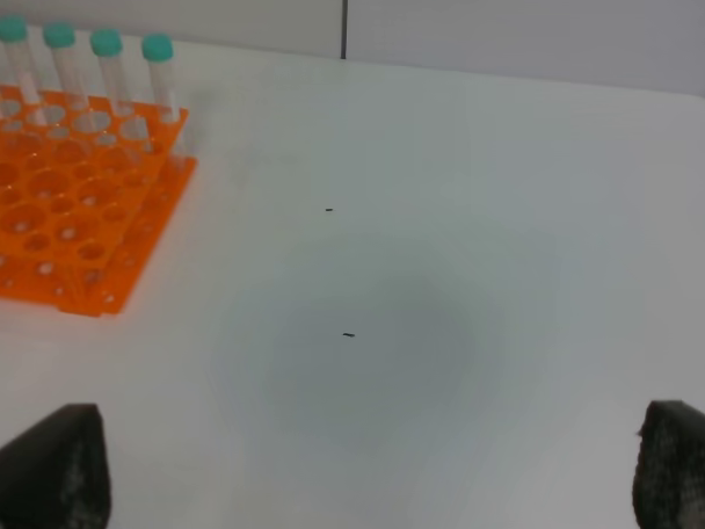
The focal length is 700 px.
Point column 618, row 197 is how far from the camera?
~59.7 cm.
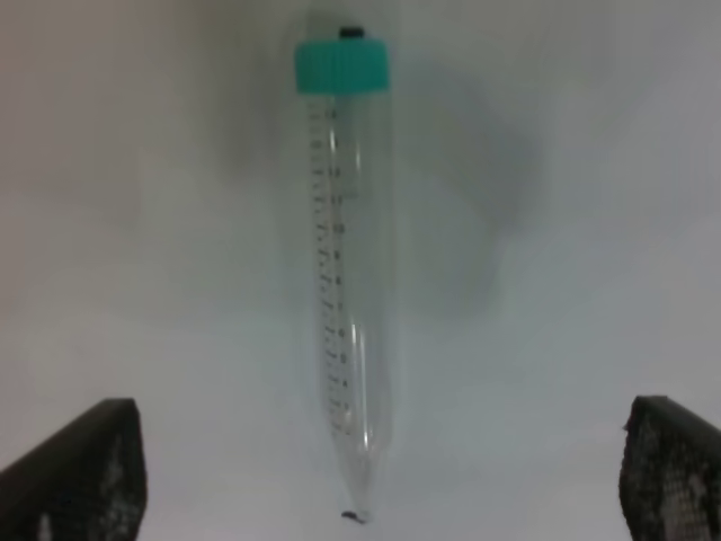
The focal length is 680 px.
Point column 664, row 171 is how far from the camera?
~17.8 cm.
